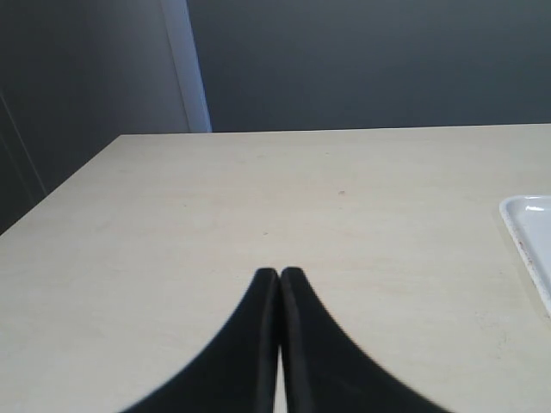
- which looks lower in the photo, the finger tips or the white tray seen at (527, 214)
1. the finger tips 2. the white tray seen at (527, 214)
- 1
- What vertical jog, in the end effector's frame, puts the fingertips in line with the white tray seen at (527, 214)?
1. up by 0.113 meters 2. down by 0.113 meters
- 2
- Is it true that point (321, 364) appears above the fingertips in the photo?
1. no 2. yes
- 1
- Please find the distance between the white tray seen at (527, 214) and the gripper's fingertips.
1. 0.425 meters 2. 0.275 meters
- 1
